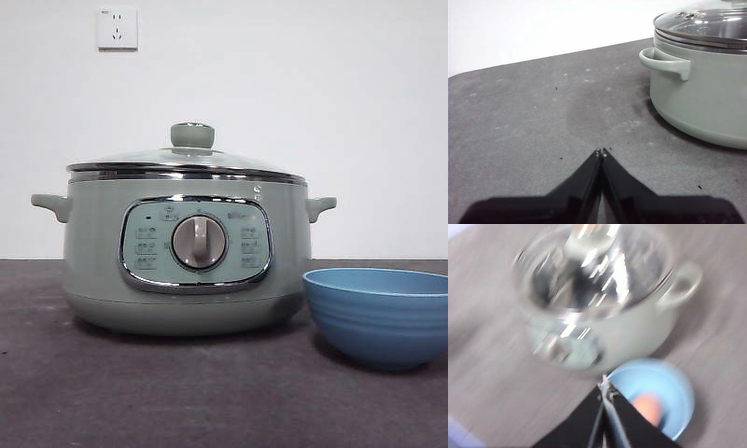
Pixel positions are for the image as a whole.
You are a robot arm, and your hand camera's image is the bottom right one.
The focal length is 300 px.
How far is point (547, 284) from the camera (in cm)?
48.4
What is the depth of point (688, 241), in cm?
65.7
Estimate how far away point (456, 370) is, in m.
0.526
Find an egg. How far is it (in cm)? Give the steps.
Position in the image: (646, 408)
Edge pixels: (639, 395), (661, 418)
Size in the image = √((661 - 639)² + (418 - 395)²) = 32 px
Real size ≈ 4.0 cm
Distance from the camera = focal length · real size / size in the image = 300 · 4.0 / 32 = 37.5 cm
